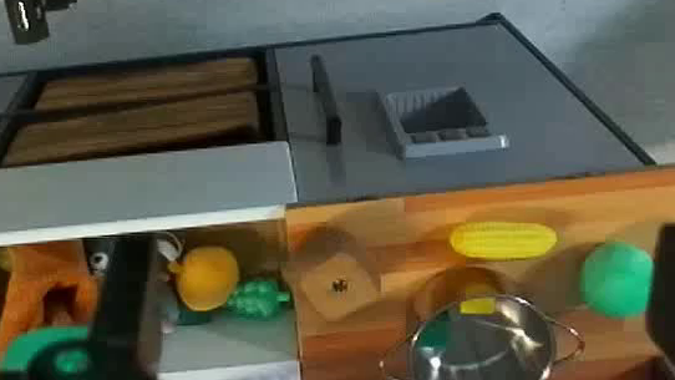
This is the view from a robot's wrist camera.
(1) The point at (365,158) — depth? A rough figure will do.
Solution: I'd say 101cm.
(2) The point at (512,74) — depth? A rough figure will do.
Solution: I'd say 128cm.
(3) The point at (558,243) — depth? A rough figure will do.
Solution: I'd say 91cm.
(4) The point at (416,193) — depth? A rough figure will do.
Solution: I'd say 90cm.
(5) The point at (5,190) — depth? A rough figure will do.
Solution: I'd say 97cm.
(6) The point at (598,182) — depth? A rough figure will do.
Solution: I'd say 89cm.
